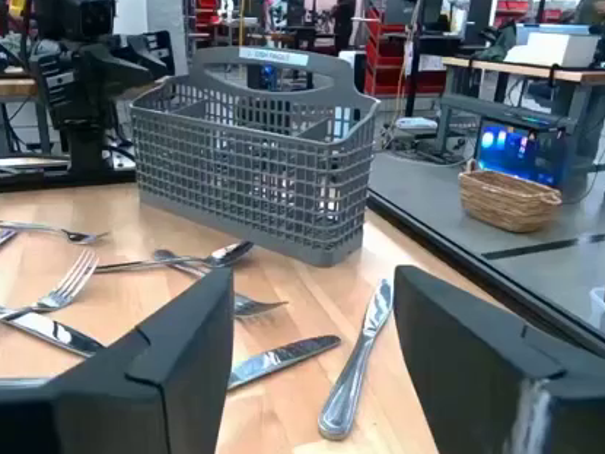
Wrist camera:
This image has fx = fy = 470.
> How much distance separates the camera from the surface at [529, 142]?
around 2.85 m
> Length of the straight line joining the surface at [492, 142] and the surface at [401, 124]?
around 0.75 m
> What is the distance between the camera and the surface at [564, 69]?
around 2.20 m
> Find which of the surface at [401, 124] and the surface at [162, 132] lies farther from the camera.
the surface at [401, 124]
